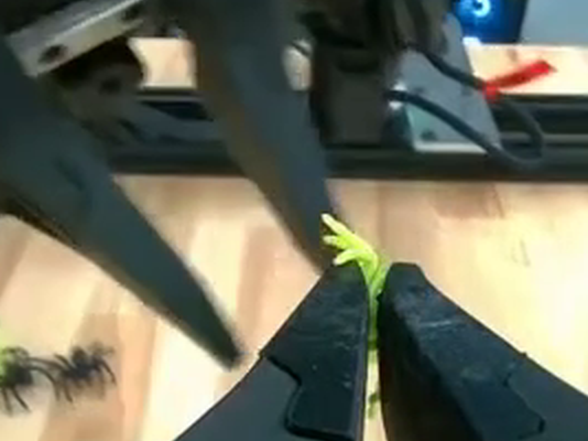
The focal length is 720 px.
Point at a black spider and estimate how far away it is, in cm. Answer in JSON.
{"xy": [82, 371], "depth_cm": 31.2}
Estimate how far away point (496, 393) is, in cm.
6.8
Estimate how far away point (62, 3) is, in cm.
15.2
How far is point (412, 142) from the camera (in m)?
0.423
